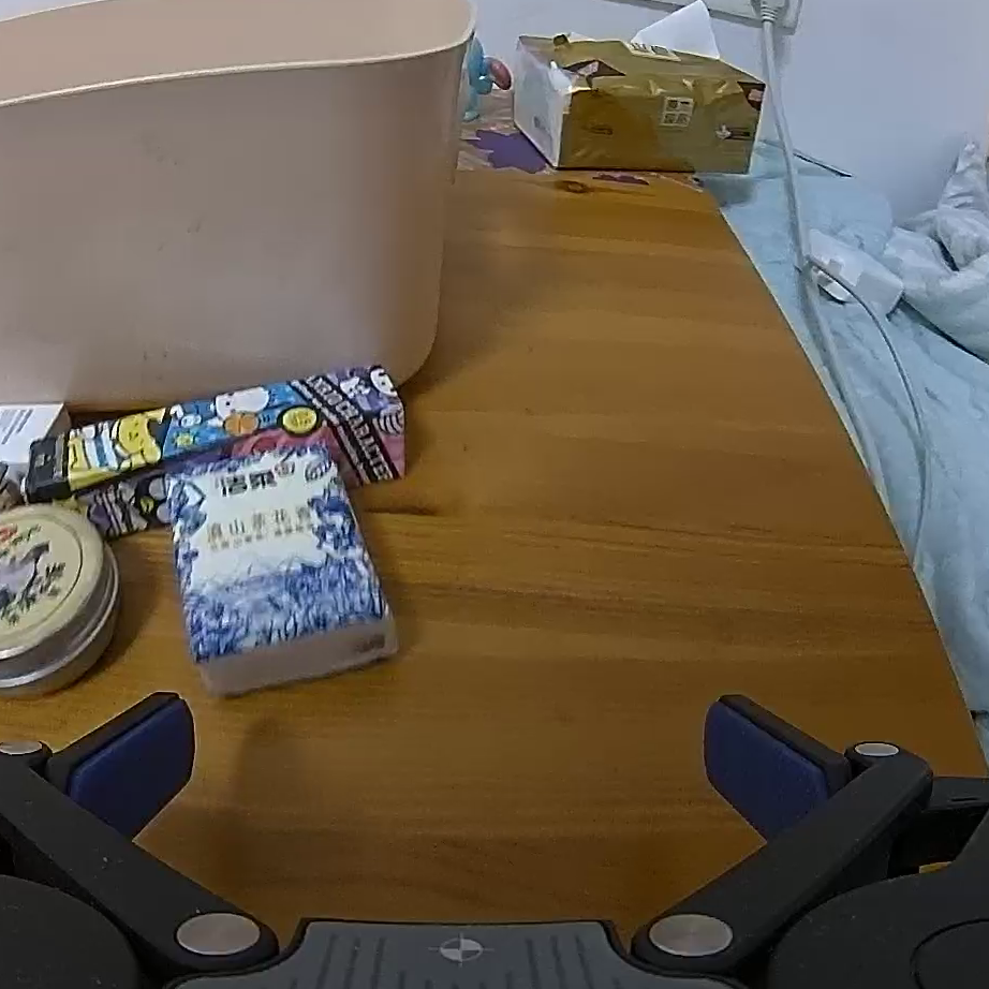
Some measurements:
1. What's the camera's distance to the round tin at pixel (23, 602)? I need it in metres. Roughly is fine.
About 0.17 metres from the camera.
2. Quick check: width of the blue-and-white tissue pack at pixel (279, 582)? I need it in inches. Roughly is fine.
The blue-and-white tissue pack at pixel (279, 582): about 2 inches.
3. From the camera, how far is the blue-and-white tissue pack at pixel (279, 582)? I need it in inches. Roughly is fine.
Approximately 7 inches.
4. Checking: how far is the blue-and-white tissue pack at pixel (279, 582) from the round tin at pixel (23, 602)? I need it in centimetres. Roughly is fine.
Roughly 7 centimetres in a straight line.
